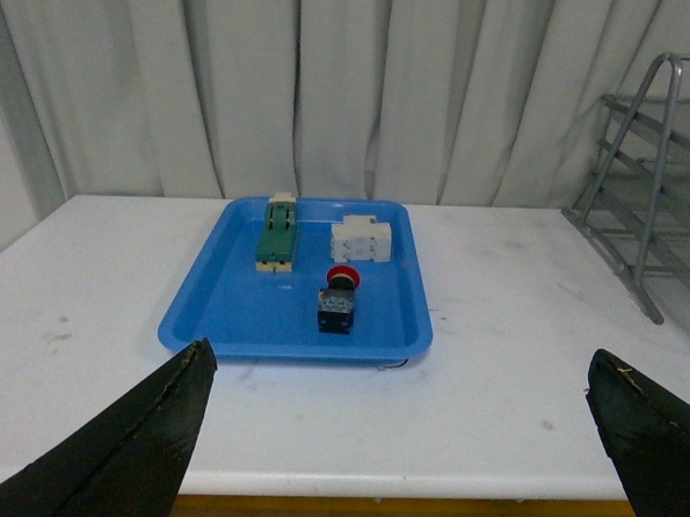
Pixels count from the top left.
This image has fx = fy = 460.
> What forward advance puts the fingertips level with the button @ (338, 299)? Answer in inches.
12.3
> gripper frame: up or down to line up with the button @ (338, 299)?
down
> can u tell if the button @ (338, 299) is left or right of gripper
left
